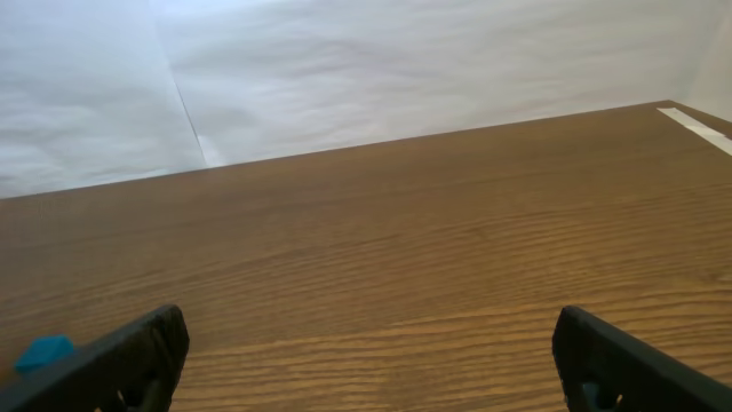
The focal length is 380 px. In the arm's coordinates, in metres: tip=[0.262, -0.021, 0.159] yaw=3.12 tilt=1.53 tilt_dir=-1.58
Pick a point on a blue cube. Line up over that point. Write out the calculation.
Blue cube: pixel (42, 351)
Where the gripper would land: below the image
Offset right in the image ≈ -0.285 m
Offset up in the image ≈ 0.125 m
Image right, in the arm's axes = (cos(yaw), sin(yaw)) = (cos(3.12), sin(3.12)) = (-1.000, 0.022)
Image up, in the arm's axes = (-sin(yaw), cos(yaw)) = (-0.022, -1.000)
Move = offset right * image right + offset up * image up = -0.285 * (-1.000, 0.022) + 0.125 * (-0.022, -1.000) = (0.282, -0.131) m
New position = tip + move = (0.262, -0.021) + (0.282, -0.131) = (0.544, -0.152) m
Length of the move = sqrt(0.282^2 + (-0.131)^2) = 0.311 m
Lined up before moving (within 0.02 m)? 0.311 >= 0.02, so no
